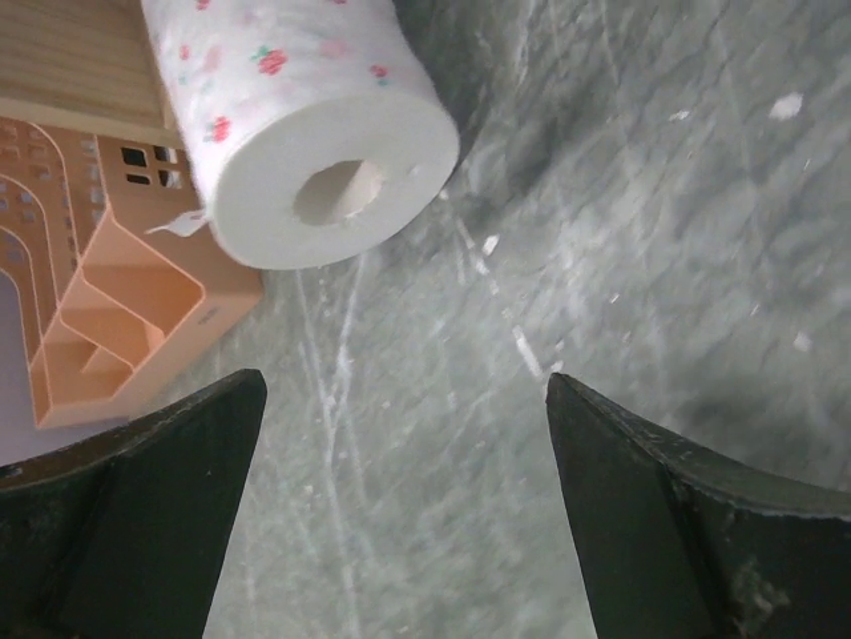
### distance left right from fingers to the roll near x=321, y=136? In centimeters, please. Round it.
From here, 4 cm to the left.

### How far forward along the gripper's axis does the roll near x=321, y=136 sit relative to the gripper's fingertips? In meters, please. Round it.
Estimated 0.08 m.

